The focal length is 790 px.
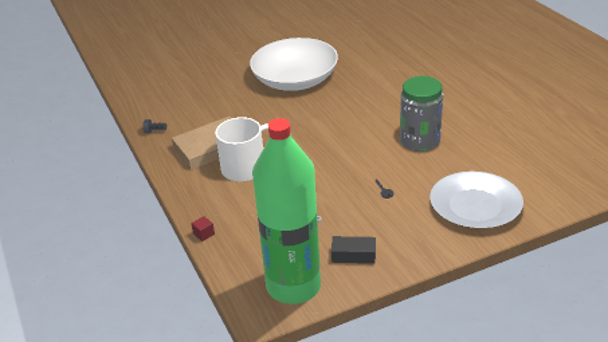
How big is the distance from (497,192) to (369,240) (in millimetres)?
258

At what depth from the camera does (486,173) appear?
1.440 meters

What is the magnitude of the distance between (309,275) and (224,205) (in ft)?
0.932

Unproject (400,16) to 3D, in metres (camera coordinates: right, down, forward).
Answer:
(0.228, -0.370, 1.955)

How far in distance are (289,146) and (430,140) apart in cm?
49.0

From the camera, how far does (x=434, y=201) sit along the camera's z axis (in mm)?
1389

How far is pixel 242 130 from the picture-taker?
1516 mm

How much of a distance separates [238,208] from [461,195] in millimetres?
388

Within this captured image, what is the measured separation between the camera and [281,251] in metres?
1.172

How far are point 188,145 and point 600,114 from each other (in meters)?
0.784

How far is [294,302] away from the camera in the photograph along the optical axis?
1238 mm

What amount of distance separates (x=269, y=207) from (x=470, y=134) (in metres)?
0.581

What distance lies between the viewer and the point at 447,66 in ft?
5.783

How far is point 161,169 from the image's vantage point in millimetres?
1531

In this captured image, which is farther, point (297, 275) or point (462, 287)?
point (462, 287)

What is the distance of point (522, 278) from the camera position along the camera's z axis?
2.261 m

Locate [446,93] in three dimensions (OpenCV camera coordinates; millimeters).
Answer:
(288, -159, 1681)

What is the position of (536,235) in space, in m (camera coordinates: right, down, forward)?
(0.370, 0.104, 1.338)

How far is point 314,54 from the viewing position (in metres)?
1.800
